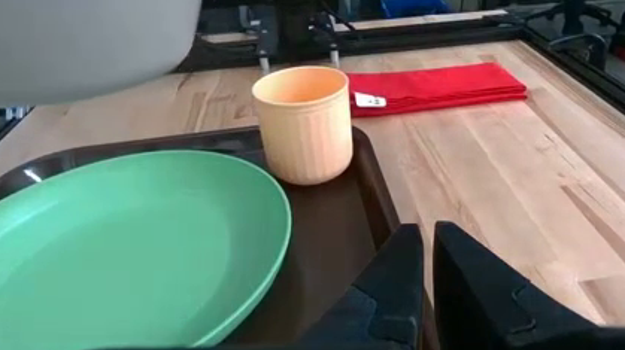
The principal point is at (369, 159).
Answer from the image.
<question>Determine the 3D coordinates of the cup in the camera frame, defined as x forward, y right, z down, and express them in centimetres.</question>
<answer>40.7, -5.9, -3.1</answer>
